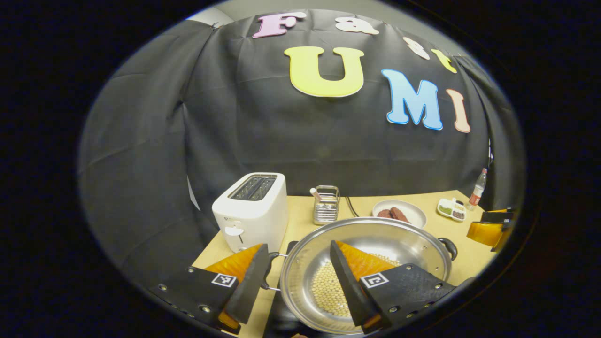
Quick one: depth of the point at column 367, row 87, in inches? Its depth is about 17.1 inches.
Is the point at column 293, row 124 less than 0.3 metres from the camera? No.
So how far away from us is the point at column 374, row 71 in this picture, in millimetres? It's about 385 millimetres away.
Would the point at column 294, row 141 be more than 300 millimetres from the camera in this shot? Yes.
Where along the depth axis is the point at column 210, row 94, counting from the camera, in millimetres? Roughly 445 millimetres.
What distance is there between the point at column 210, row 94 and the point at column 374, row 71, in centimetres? Looks like 64.5 centimetres.
